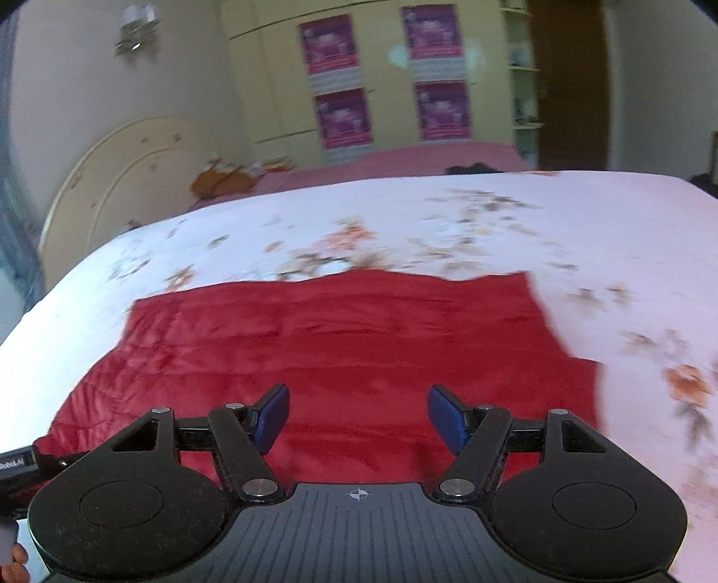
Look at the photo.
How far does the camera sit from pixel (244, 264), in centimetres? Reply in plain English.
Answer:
The range from the camera to pixel (244, 264) is 47cm.
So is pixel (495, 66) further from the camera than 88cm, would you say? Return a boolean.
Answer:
True
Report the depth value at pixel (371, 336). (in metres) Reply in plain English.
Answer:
The depth of pixel (371, 336) is 0.30m.
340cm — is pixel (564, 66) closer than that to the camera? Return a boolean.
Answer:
True
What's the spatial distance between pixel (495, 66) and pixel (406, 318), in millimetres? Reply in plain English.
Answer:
A string stretched from pixel (495, 66) to pixel (406, 318) would measure 2314mm.
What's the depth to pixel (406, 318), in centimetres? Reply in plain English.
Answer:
The camera is separated from pixel (406, 318) by 31cm.
